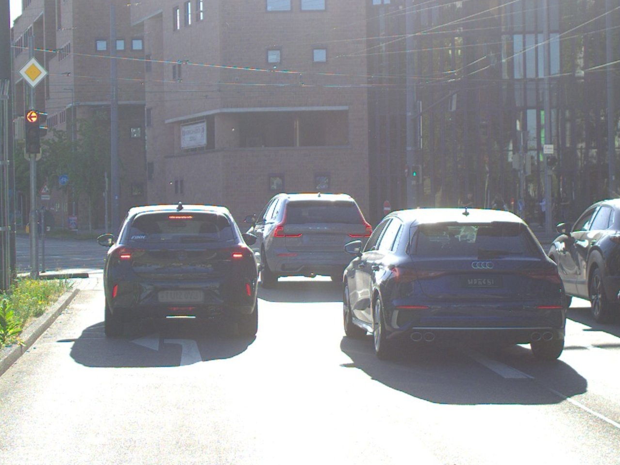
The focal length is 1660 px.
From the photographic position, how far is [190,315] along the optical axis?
1840 cm

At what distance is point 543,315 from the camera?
15.0 metres

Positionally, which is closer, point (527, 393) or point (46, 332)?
point (527, 393)

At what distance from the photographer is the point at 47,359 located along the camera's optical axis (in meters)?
15.5

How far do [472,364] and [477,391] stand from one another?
216 centimetres

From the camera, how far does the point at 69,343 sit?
1731cm

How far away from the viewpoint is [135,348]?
16.8 m

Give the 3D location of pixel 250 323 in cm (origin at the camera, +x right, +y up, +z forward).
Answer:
(-66, -100, 1837)

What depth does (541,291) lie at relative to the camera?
15014 millimetres

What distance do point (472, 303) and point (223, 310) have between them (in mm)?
3990

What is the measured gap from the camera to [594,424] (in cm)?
1142

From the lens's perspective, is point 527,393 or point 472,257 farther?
point 472,257

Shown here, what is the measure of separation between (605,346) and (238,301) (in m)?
3.91

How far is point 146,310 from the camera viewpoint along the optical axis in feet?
58.6

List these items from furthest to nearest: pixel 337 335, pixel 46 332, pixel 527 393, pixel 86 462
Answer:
pixel 337 335 → pixel 46 332 → pixel 527 393 → pixel 86 462

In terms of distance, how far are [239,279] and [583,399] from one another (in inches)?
235

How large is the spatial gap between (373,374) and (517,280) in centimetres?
163

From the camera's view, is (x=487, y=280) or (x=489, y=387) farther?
(x=487, y=280)

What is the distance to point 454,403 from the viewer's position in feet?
41.0

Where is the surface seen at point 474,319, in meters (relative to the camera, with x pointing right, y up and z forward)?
(1.46, -0.77, 14.83)

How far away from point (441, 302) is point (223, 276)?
3799mm

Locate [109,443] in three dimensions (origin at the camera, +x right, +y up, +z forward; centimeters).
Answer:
(-125, -131, 1032)

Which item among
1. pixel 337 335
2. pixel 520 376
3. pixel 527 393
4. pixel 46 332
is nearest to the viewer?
pixel 527 393
